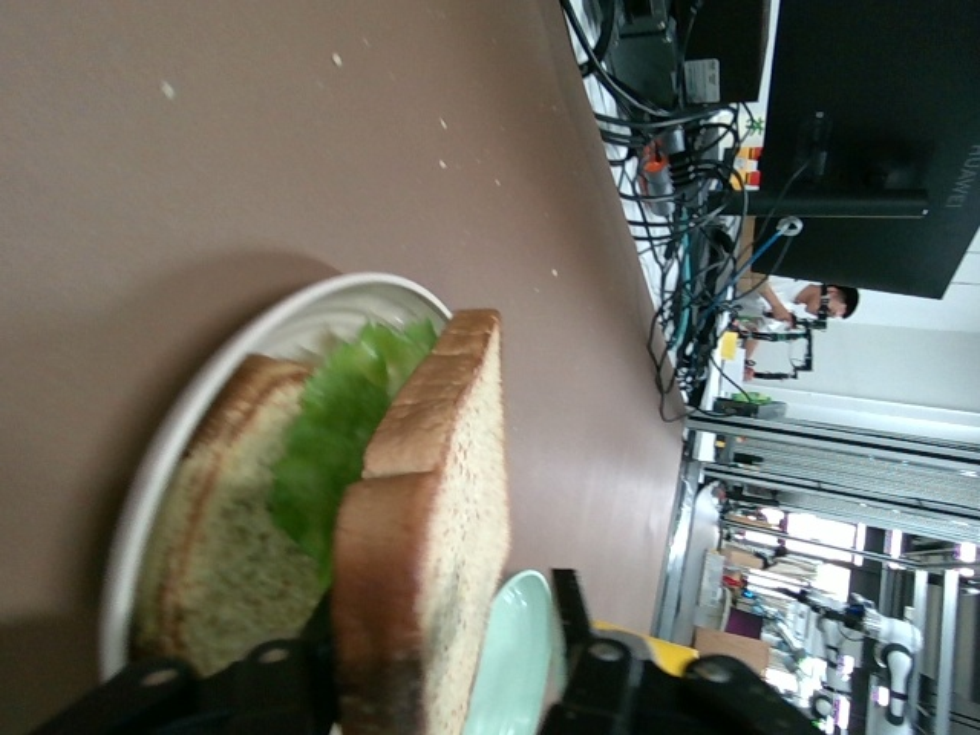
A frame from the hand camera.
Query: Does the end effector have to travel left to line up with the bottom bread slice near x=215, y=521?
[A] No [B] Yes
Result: B
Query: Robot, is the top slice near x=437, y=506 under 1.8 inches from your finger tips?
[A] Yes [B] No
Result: B
